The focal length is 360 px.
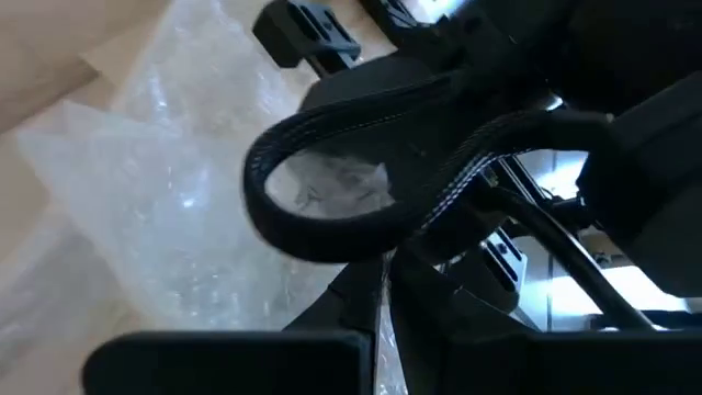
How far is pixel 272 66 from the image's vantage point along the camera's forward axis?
377 millimetres

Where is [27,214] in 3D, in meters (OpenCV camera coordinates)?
(-0.196, 0.008, 0.211)

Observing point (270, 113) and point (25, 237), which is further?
point (270, 113)

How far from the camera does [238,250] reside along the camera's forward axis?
0.952 ft

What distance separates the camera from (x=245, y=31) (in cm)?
36.7

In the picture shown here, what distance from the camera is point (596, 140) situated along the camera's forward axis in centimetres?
8.9

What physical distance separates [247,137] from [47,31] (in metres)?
0.15

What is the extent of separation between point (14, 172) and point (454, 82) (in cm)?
25.7

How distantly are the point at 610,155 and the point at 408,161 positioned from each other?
2.23 inches

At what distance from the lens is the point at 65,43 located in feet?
0.83

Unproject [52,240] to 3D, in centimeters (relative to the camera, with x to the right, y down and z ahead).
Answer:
(-18.4, 2.4, 21.4)

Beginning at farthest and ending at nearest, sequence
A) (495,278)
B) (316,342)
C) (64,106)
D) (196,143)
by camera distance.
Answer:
(196,143) > (64,106) > (495,278) > (316,342)

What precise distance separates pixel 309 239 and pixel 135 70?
28.2 cm

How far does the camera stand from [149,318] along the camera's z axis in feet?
0.77

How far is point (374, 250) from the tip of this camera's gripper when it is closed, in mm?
29

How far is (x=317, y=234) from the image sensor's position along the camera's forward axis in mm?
78

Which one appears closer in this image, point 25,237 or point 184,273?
point 25,237

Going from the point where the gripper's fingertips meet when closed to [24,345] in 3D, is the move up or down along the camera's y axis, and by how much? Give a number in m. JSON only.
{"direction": "down", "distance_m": 0.060}

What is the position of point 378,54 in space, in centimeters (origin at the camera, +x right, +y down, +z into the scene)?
(3.7, -21.5, 52.0)

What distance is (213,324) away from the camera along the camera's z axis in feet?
0.86

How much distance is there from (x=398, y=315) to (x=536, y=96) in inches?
3.84

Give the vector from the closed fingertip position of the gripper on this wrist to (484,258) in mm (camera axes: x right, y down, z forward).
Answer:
(49, 7, 51)

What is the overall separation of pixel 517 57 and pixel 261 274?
0.25m

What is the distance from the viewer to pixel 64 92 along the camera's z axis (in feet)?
0.80

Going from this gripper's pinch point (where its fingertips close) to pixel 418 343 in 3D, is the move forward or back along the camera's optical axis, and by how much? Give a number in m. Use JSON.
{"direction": "back", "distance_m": 0.037}

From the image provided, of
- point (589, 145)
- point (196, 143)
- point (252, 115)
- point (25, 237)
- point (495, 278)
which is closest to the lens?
point (589, 145)

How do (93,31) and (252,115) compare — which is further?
(252,115)
